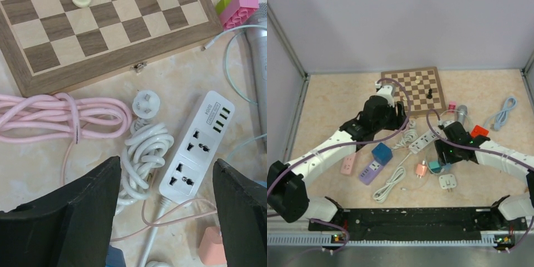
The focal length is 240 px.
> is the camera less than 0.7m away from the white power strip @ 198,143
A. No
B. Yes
B
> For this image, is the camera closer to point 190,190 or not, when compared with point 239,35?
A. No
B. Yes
B
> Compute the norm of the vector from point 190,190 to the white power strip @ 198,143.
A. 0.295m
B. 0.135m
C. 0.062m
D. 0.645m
C
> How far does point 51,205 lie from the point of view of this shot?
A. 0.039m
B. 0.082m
B
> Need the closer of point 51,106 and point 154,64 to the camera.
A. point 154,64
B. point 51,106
B
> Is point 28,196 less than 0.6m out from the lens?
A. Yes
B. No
A
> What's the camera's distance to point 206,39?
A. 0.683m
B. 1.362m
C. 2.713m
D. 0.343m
D
